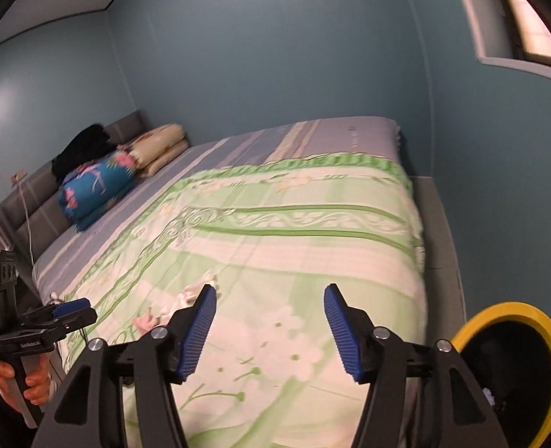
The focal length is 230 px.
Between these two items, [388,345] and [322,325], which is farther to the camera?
[322,325]

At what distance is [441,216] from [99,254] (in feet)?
5.782

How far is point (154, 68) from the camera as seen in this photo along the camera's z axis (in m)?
1.586

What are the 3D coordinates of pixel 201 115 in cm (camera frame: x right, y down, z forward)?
(-64.9, -96.8, 178.9)

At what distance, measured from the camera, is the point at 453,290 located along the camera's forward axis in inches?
27.86

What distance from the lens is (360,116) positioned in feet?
4.396

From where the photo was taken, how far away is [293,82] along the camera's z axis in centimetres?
136.8

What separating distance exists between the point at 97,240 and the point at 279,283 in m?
1.105

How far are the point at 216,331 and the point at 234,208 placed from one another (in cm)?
38.9

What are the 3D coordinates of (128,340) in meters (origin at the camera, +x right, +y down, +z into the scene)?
(-0.305, 0.240, 0.357)

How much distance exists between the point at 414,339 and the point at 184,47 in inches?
87.29

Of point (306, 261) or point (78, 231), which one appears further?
point (78, 231)

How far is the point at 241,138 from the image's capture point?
5.300 ft

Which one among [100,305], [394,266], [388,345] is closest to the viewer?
[388,345]

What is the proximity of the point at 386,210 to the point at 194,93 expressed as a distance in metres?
1.891

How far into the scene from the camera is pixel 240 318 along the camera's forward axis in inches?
13.89

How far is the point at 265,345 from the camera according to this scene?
295 millimetres

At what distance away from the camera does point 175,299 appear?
17.08 inches

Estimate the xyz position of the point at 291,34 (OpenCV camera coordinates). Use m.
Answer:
(0.113, -1.261, 1.124)

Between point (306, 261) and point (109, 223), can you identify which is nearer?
point (306, 261)

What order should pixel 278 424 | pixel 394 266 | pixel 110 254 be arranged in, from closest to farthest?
pixel 278 424
pixel 394 266
pixel 110 254

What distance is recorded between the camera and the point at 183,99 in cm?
173.4

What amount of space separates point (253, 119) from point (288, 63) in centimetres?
54.2
